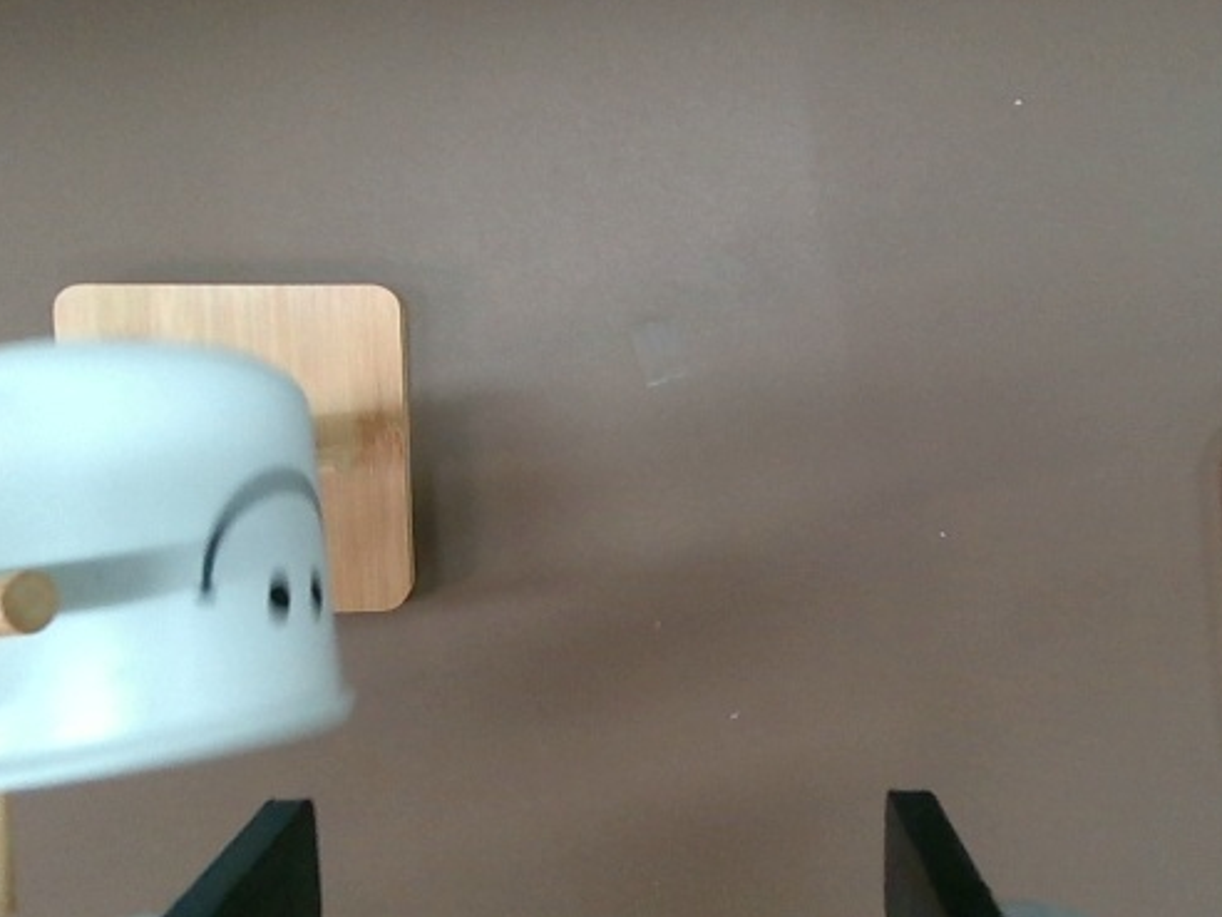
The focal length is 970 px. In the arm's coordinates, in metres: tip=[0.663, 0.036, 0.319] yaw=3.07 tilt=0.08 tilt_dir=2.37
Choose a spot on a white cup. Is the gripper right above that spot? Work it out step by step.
White cup: pixel (145, 473)
Spot straight below the gripper: (608, 488)
Gap right in the image ≈ -0.090 m
Gap up in the image ≈ 0.056 m
Image right, in the arm's axes = (cos(yaw), sin(yaw)) = (cos(3.07), sin(3.07)) = (-0.997, 0.072)
Image up, in the arm's axes = (-sin(yaw), cos(yaw)) = (-0.072, -0.997)
Move = gap right × image right + gap up × image up = -0.090 × (-0.997, 0.072) + 0.056 × (-0.072, -0.997) = (0.086, -0.062) m
New position = tip + move = (0.663, 0.036) + (0.086, -0.062) = (0.749, -0.026) m
Distance to move = √(0.086² + (-0.062)²) = 0.106 m
Lined up (within 0.02 m)? 0.106 ≥ 0.02, so no
